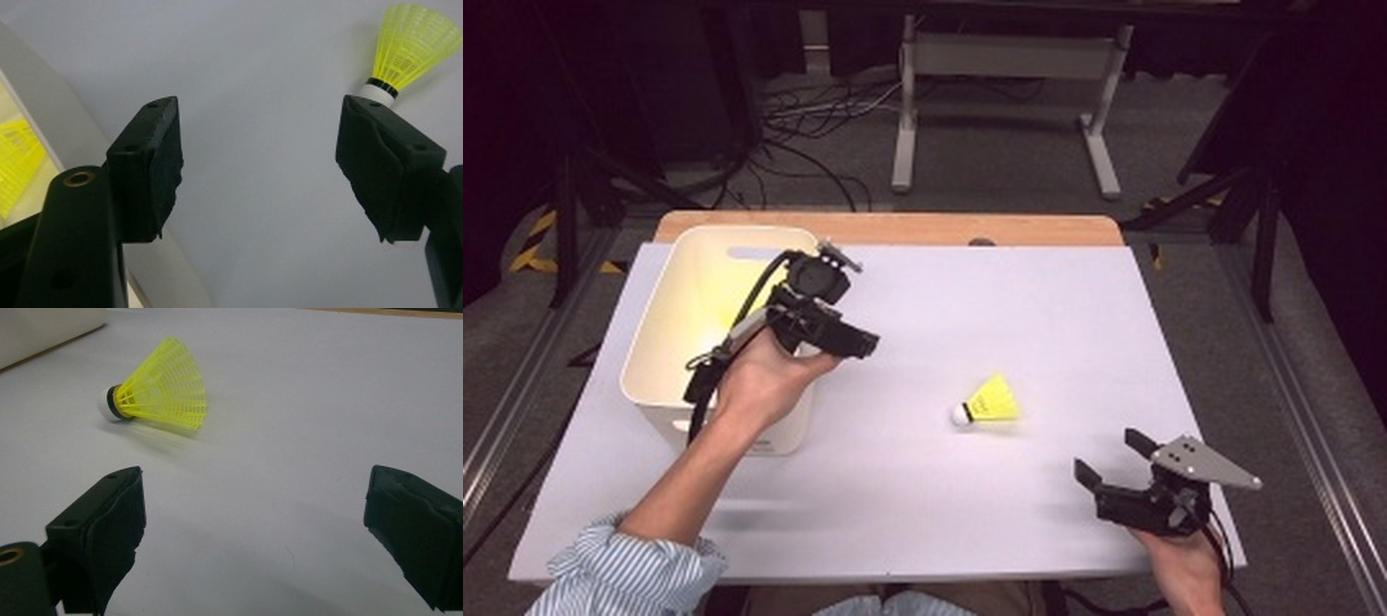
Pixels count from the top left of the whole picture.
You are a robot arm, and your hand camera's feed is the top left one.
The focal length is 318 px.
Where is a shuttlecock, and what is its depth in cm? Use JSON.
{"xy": [413, 46], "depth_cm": 23.6}
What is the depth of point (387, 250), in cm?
24.8
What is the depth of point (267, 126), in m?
0.26
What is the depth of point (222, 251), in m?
0.24
